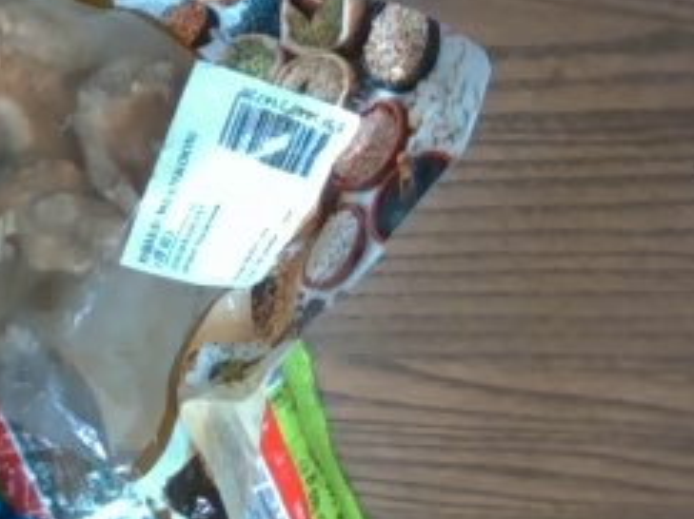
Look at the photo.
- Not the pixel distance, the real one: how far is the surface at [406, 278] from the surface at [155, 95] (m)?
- 0.139 meters
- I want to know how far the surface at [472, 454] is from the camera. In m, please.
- 0.346 meters
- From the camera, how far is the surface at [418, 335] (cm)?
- 32.6 centimeters
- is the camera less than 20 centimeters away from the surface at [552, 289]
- no
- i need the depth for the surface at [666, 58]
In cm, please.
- 33.1 centimeters
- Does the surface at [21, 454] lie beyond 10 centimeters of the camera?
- yes
